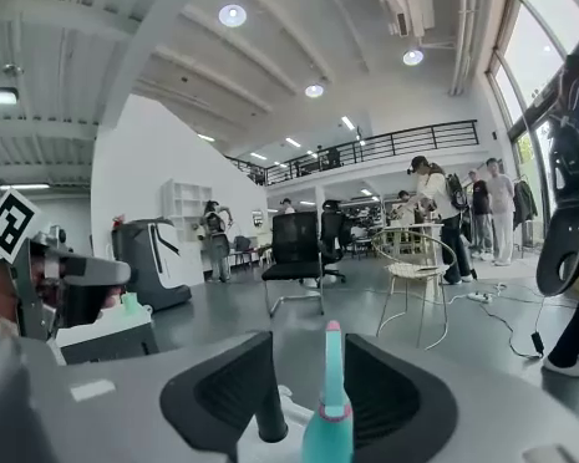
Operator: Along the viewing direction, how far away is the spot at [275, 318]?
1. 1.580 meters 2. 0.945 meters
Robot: 1
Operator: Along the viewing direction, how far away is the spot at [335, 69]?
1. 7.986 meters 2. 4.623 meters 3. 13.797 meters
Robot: 2
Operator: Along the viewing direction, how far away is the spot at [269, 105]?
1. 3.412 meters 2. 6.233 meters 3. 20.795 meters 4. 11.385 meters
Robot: 2
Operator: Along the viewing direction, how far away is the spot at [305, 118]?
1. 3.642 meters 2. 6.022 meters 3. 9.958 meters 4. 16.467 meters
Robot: 2
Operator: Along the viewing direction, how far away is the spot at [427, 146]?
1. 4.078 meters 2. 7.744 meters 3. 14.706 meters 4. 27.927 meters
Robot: 1
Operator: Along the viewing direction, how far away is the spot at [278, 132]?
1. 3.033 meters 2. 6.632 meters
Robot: 2
